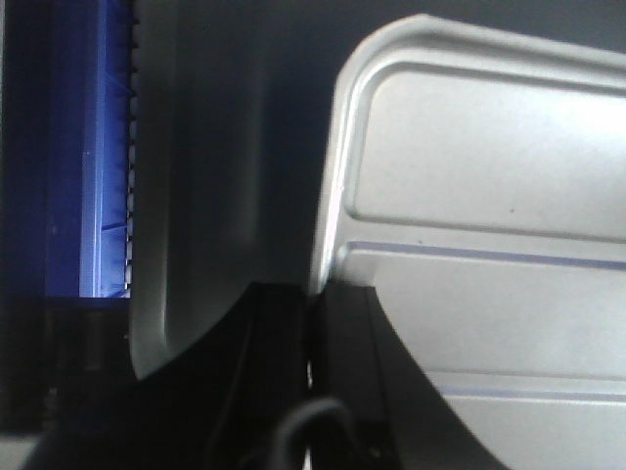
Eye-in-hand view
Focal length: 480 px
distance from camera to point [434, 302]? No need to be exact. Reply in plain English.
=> It's about 15 cm away.
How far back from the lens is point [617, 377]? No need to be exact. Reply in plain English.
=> Point [617, 377] sits about 16 cm away.
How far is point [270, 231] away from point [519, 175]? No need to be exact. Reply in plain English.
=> Roughly 9 cm in a straight line.
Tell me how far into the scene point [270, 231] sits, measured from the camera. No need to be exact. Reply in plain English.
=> Looks like 18 cm.
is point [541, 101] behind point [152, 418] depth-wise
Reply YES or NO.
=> YES
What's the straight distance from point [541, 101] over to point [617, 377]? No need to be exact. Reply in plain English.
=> 9 cm
